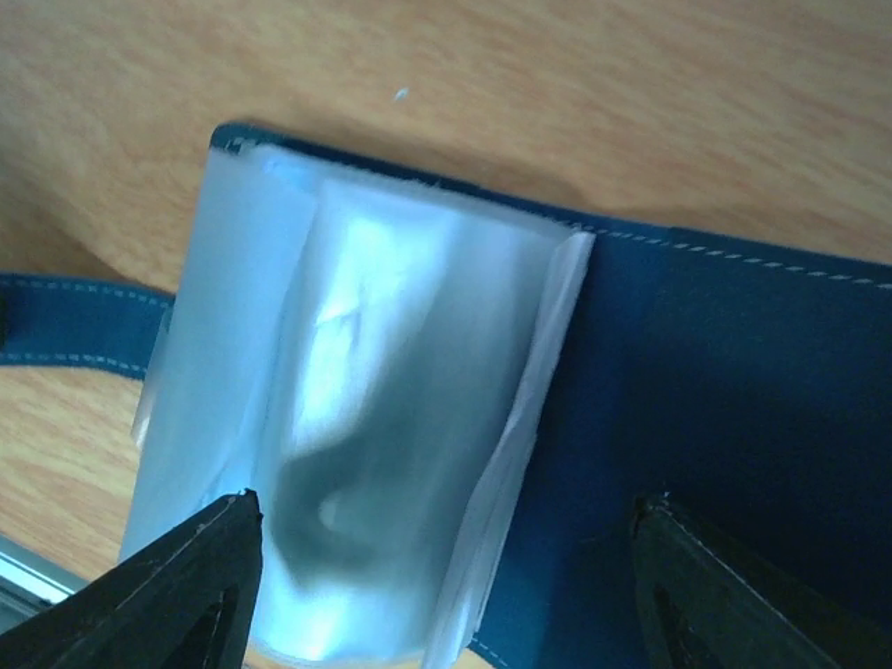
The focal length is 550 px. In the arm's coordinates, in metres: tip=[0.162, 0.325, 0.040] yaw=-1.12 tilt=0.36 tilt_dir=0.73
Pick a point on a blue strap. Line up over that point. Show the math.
Blue strap: at (66, 321)
Where the gripper would land: (448, 510)
Offset right in the image ≈ -0.091 m
Offset up in the image ≈ 0.033 m
Image right, in the arm's axes = (cos(yaw), sin(yaw)) = (cos(-1.12), sin(-1.12)) = (0.436, -0.900)
Image up, in the arm's axes = (-sin(yaw), cos(yaw)) = (0.900, 0.436)
Move = offset right × image right + offset up × image up = -0.091 × (0.436, -0.900) + 0.033 × (0.900, 0.436) = (-0.010, 0.096) m
Goal = tip + move = (0.162, 0.325) + (-0.010, 0.096) = (0.152, 0.421) m
Length of the move = √((-0.010)² + 0.096²) = 0.097 m
Lined up already (within 0.02 m)? 0.097 ≥ 0.02, so no
